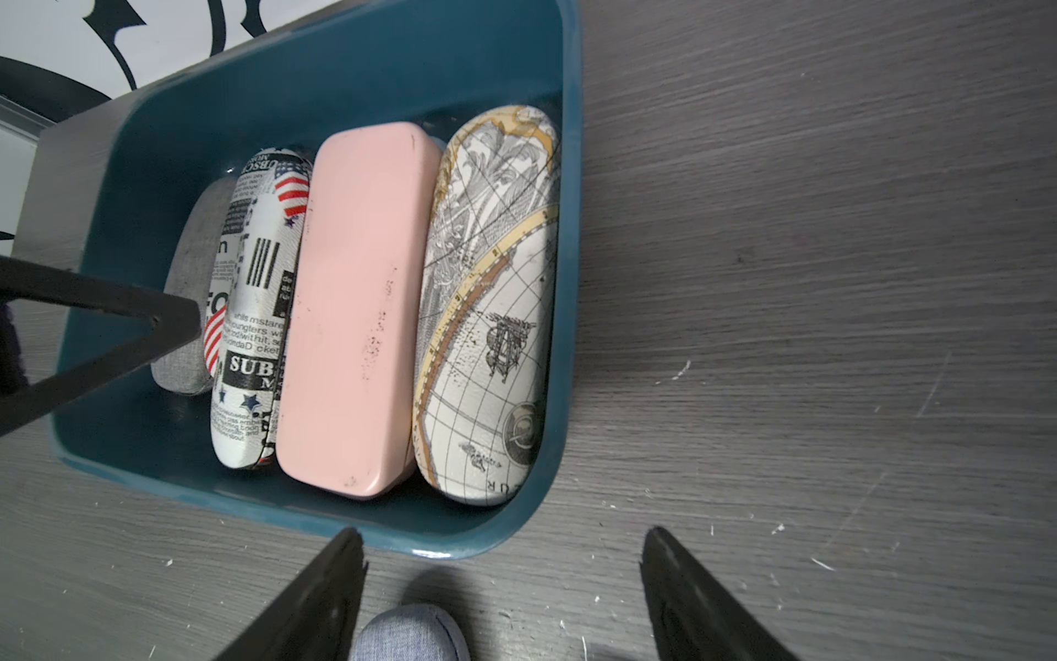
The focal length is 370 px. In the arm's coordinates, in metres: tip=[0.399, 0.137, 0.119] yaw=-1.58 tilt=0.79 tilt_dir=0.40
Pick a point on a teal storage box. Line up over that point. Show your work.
Teal storage box: at (515, 515)
Going straight down, the gripper lands at: (587, 488)
Gap right in the image ≈ -0.011 m
Gap up in the image ≈ 0.001 m
Image right, in the arm's axes = (cos(yaw), sin(yaw)) = (cos(-1.58), sin(-1.58)) = (-0.009, -1.000)
Image up, in the arm's axes = (-sin(yaw), cos(yaw)) = (1.000, -0.009)
Move = gap right × image right + gap up × image up = -0.011 × (-0.009, -1.000) + 0.001 × (1.000, -0.009) = (0.001, 0.011) m
Goal = tip + move = (0.399, 0.137) + (0.001, 0.011) = (0.400, 0.148) m
Distance to move = √(0.001² + 0.011²) = 0.011 m
Lined up before the move (within 0.02 m)? 0.011 < 0.02, so yes
